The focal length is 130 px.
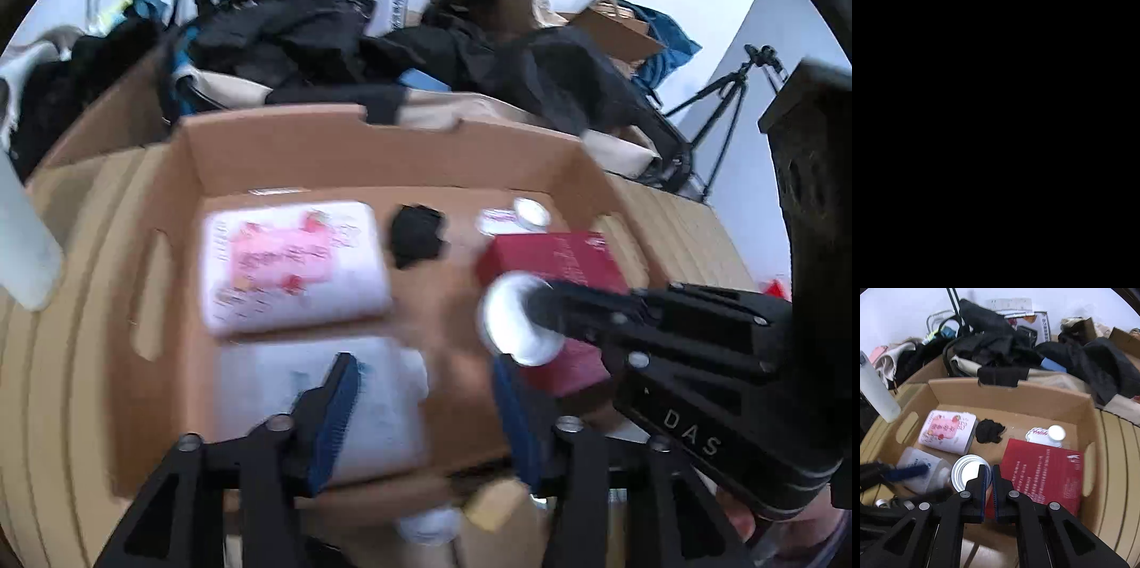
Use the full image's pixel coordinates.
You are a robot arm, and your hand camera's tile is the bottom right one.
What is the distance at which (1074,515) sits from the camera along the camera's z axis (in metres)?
0.104

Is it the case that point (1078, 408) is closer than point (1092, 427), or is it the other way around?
point (1092, 427)

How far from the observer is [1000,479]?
9.6 centimetres

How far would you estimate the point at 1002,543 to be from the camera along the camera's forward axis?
9.7cm

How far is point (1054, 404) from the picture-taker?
20.3cm

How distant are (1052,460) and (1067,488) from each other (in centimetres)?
3.8

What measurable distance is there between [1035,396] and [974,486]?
0.550ft

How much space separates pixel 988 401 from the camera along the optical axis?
0.242 m

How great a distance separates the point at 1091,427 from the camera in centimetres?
15.3

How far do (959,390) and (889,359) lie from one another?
46.5 centimetres

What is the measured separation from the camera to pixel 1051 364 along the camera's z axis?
0.452m

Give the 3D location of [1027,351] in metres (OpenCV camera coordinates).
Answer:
(0.088, -0.236, 0.355)

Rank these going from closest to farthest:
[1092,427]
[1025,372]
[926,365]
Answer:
[1092,427] < [1025,372] < [926,365]

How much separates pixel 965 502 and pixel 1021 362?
400 mm

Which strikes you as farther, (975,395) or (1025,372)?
(1025,372)

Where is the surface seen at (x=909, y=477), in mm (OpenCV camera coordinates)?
(-107, 58, 123)

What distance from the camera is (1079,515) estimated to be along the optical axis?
0.109 meters
